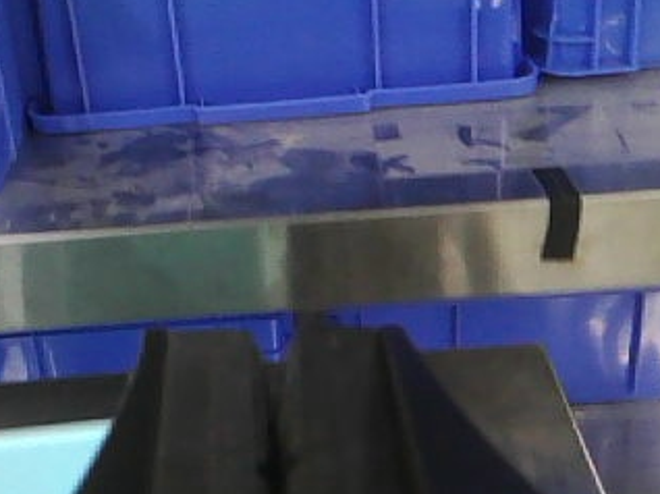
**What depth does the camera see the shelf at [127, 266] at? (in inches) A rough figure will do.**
It's 22 inches away.

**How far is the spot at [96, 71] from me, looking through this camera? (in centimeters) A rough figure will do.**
I'd estimate 68 centimeters.

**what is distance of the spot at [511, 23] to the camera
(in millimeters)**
695 millimeters, roughly.

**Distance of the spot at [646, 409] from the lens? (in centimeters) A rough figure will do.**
It's 122 centimeters away.

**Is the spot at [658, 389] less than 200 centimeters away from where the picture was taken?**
Yes.

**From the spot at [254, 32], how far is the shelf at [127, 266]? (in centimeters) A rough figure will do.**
approx 21 centimeters

